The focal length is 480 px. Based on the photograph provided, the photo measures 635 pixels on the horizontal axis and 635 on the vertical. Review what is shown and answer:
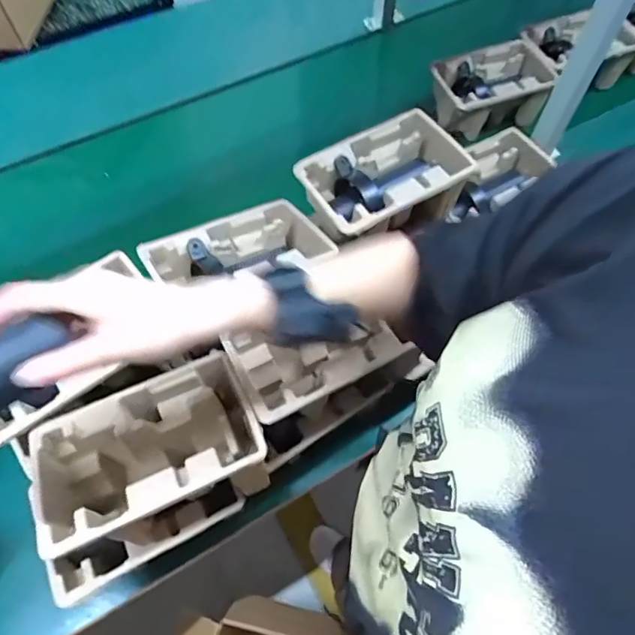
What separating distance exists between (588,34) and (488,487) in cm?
98.4

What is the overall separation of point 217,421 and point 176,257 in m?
0.219

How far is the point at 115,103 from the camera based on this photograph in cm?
155.3

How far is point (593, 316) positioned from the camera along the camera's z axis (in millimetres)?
235

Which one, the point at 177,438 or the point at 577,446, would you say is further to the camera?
the point at 177,438

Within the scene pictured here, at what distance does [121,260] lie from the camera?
599 millimetres

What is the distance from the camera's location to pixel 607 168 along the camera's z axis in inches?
10.35

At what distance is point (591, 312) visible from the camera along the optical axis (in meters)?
0.236

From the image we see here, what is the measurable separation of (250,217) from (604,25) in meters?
0.708

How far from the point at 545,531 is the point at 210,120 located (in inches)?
47.95

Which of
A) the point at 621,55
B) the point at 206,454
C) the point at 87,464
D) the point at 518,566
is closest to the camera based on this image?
the point at 518,566

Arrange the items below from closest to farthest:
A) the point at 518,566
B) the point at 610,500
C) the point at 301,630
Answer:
the point at 610,500
the point at 518,566
the point at 301,630

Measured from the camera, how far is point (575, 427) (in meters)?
0.230

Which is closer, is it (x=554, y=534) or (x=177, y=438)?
(x=554, y=534)

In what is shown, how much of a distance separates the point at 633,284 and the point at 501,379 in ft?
0.270

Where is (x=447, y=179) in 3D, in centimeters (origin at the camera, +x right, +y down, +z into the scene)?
(18.0, -19.0, 66.2)

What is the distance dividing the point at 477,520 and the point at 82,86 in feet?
5.617

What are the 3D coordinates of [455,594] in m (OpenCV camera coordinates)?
(0.078, 0.158, 0.273)

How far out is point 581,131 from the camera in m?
1.058

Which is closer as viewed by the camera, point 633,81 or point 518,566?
point 518,566

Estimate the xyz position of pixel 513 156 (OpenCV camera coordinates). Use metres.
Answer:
(0.347, -0.285, 0.847)

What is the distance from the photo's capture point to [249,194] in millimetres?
1514

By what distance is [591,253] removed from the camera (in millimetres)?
245
